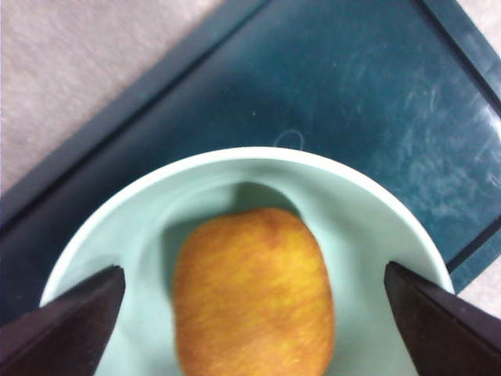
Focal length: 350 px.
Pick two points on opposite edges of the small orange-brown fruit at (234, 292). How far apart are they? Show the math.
True size ~ 5.5 cm
Edges: (174, 292), (330, 292)
Size in the image = 330 - 174 = 156 px
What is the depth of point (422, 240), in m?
0.106
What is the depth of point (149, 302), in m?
0.146
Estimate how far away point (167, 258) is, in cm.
15.0
